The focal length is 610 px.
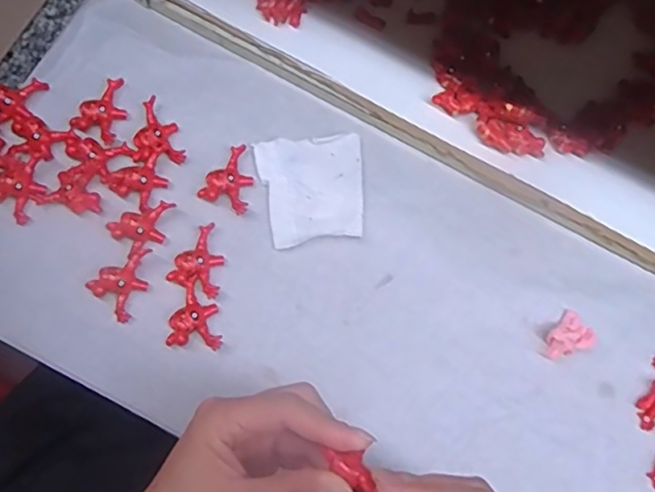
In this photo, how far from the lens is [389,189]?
0.43m

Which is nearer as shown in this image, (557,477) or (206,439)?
(206,439)

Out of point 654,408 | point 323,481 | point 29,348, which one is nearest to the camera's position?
point 323,481

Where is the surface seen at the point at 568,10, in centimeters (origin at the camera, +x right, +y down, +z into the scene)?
(17.8, -17.5, 46.3)

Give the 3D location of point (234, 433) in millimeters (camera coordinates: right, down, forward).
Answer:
(-43, 85, 274)

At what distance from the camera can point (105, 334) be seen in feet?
1.26

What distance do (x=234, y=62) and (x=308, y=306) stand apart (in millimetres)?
188

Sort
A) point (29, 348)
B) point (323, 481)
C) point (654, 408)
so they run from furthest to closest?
point (654, 408) > point (29, 348) > point (323, 481)

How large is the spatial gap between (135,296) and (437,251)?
20.7cm

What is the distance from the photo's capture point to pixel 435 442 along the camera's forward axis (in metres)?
0.39

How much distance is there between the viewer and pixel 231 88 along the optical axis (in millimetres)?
439

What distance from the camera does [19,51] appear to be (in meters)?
0.42

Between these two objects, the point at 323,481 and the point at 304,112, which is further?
the point at 304,112

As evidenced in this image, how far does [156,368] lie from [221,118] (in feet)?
0.59

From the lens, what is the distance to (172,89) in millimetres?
436

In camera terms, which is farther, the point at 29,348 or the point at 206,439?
the point at 29,348

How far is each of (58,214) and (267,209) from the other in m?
0.14

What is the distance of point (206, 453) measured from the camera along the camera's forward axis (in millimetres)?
269

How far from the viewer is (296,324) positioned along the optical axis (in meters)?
0.41

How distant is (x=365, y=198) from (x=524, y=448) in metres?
0.19

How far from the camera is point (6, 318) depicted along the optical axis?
14.89 inches

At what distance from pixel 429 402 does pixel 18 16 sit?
15.62 inches

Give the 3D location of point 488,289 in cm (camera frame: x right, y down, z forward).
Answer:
(11.0, 3.0, 42.5)
